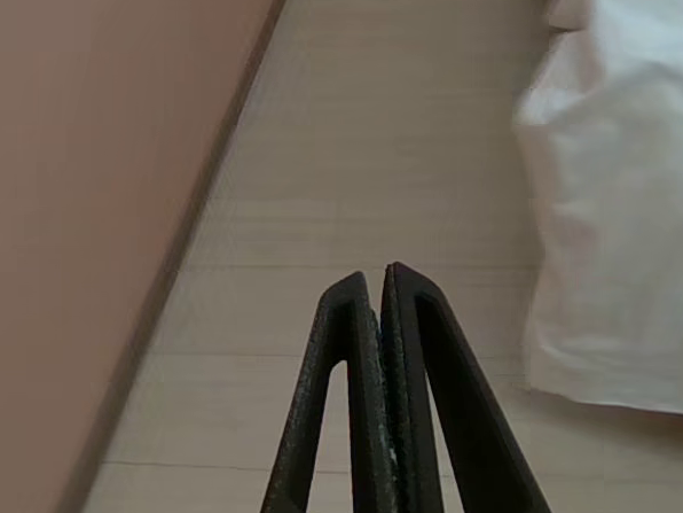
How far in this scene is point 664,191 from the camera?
2.215 feet

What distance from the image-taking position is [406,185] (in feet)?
4.548

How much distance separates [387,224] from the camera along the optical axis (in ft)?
4.236

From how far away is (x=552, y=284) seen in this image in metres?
0.801

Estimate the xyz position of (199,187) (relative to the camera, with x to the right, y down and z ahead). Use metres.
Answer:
(-0.255, -0.123, 1.363)

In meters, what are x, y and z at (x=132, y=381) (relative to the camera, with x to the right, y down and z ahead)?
(-0.293, 0.175, 1.032)

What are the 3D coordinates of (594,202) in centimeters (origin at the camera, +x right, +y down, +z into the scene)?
(23.5, -4.9, 71.5)

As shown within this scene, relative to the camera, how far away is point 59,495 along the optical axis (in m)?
0.820

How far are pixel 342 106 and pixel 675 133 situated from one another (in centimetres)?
106.1

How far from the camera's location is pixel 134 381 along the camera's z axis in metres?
1.032

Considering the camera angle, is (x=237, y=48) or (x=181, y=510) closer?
(x=181, y=510)

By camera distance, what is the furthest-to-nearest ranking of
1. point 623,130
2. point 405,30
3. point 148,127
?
point 405,30 > point 148,127 > point 623,130

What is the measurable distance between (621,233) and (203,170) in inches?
33.64

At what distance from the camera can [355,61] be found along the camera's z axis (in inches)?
72.63

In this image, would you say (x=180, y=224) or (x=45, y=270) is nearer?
(x=45, y=270)

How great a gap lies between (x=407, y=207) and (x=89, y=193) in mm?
583

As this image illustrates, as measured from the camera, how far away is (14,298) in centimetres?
74.5

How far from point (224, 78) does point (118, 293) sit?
2.233 ft

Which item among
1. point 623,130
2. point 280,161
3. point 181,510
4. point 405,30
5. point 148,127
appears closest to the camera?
point 623,130

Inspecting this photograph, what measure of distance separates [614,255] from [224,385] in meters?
0.542

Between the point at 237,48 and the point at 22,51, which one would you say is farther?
the point at 237,48

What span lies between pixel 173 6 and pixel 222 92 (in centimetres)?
28.7

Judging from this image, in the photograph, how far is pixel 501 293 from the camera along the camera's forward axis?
1127 mm
